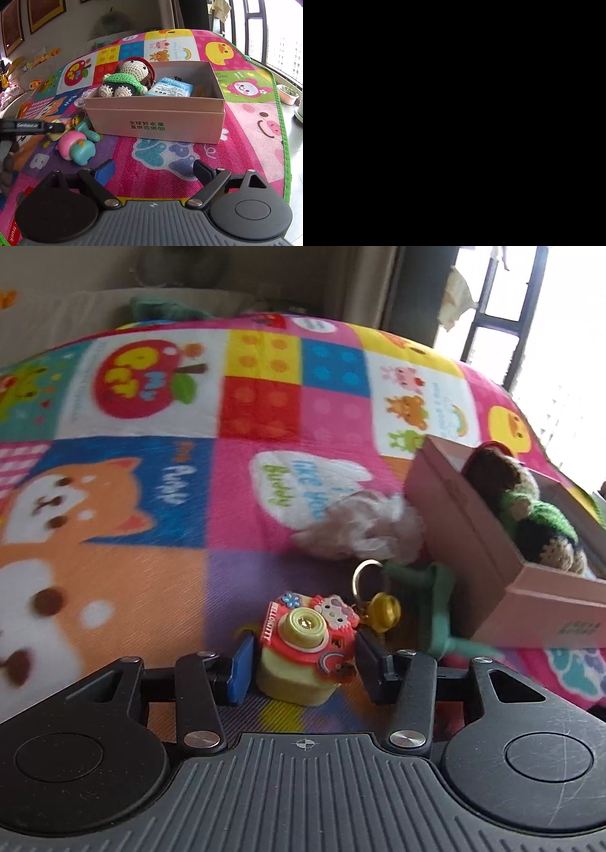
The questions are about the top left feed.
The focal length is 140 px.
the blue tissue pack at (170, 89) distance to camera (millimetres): 217
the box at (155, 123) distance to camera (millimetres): 185
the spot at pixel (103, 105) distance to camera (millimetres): 191
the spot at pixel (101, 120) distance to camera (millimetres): 210
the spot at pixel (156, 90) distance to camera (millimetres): 211
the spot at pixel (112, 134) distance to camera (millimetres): 225
